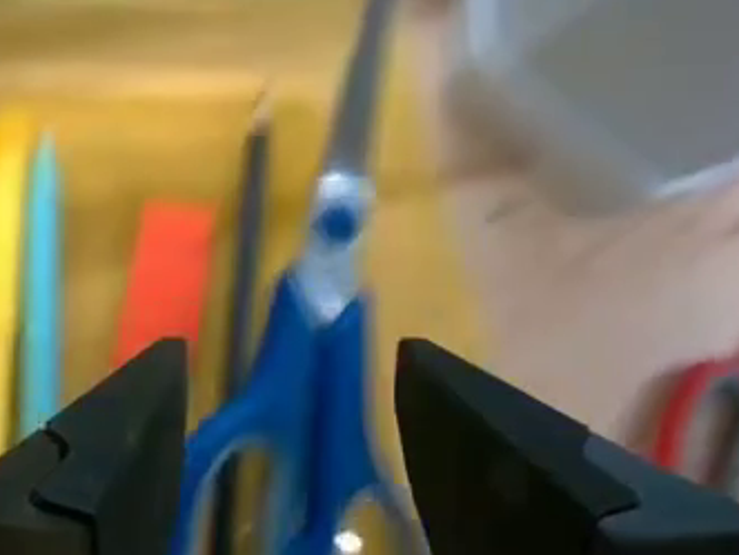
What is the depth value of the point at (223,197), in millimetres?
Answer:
The point at (223,197) sits about 209 millimetres away.
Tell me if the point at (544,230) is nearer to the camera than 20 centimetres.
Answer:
No.
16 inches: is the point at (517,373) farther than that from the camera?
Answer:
No.
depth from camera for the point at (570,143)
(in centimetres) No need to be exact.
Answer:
Depth: 25 centimetres.
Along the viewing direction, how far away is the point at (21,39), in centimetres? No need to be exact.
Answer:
Looks like 19 centimetres.
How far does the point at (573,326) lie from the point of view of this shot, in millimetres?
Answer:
About 247 millimetres.
